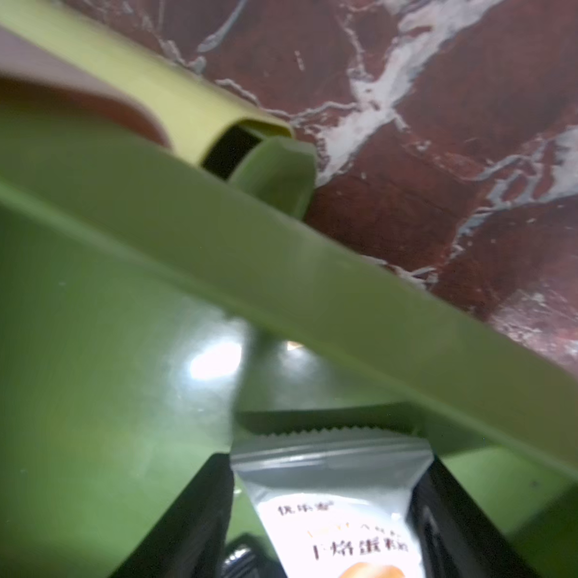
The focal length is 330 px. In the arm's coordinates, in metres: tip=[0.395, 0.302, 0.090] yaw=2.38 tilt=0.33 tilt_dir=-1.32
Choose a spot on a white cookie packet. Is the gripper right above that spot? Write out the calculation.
White cookie packet: at (330, 484)
Where the gripper would land: (322, 470)
Gap right in the image ≈ 0.004 m
Gap up in the image ≈ 0.001 m
Image right, in the arm's axes = (cos(yaw), sin(yaw)) = (cos(2.38), sin(2.38)) = (-0.724, 0.690)
Image up, in the arm's axes = (-sin(yaw), cos(yaw)) = (-0.690, -0.724)
Move = gap right × image right + gap up × image up = 0.004 × (-0.724, 0.690) + 0.001 × (-0.690, -0.724) = (-0.004, 0.002) m
New position = tip + move = (0.395, 0.302) + (-0.004, 0.002) = (0.391, 0.304) m
Length of the move = √((-0.004)² + 0.002²) = 0.004 m
Lined up (within 0.02 m)? 0.004 < 0.02, so yes
